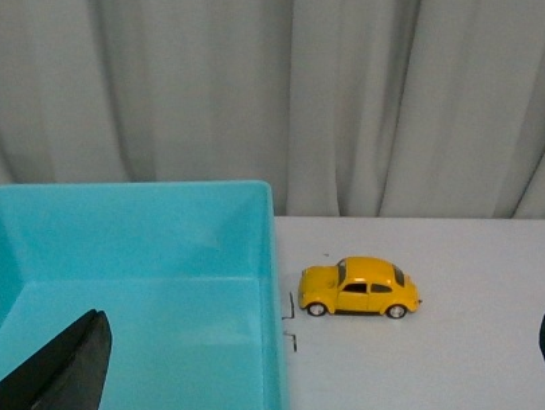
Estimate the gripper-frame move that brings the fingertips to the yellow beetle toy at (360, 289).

Right: 0.068 meters, down: 0.221 meters, forward: 0.277 meters

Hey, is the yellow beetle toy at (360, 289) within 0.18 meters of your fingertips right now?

No

